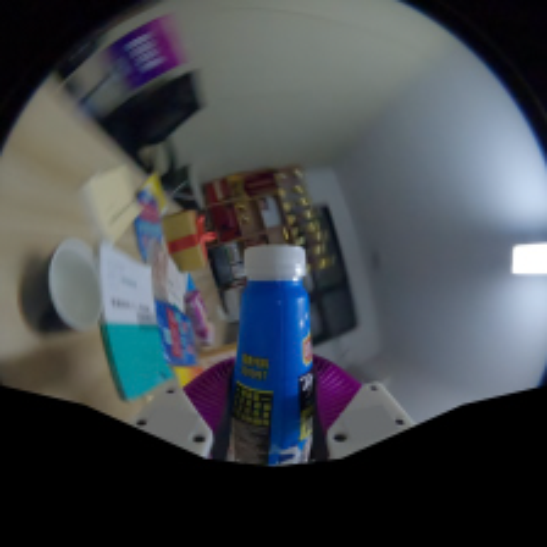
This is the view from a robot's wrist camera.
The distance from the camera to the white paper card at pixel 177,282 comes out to 649 millimetres.
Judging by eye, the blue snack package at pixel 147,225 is 519 millimetres from the camera.
